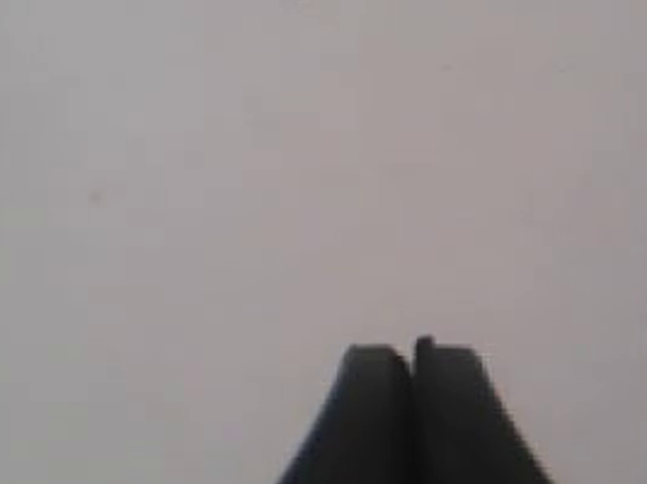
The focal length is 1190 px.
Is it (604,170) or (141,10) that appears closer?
(604,170)

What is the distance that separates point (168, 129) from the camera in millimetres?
295

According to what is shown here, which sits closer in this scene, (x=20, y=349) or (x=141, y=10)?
(x=20, y=349)

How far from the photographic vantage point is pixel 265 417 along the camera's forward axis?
9.63 inches

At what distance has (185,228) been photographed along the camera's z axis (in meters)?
0.28

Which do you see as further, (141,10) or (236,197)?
(141,10)

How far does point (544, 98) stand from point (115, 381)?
0.382ft

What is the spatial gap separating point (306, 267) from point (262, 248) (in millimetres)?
12

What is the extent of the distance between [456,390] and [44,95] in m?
0.23

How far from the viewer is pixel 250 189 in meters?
0.28

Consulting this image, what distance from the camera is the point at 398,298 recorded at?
0.26 m

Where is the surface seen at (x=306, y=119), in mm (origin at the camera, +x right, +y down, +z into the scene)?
(-4, -30, 289)

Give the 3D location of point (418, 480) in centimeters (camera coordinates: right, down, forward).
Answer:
(0.7, 1.8, 9.3)

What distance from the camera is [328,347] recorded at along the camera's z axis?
251 mm

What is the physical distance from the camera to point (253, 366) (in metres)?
0.25

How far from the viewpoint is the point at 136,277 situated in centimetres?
27.1

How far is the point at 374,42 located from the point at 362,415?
209mm

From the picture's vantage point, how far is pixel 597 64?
282mm

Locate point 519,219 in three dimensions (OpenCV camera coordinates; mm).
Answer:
(43, -5, 260)

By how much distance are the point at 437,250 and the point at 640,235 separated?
44mm
